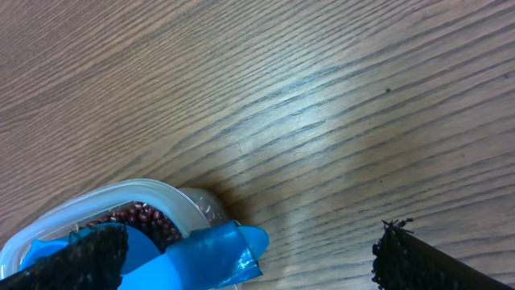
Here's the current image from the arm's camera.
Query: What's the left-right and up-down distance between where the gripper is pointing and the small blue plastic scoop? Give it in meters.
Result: I'd say 0.019 m left and 0.022 m down.
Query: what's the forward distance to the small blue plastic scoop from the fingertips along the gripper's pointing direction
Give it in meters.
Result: 0.010 m forward.
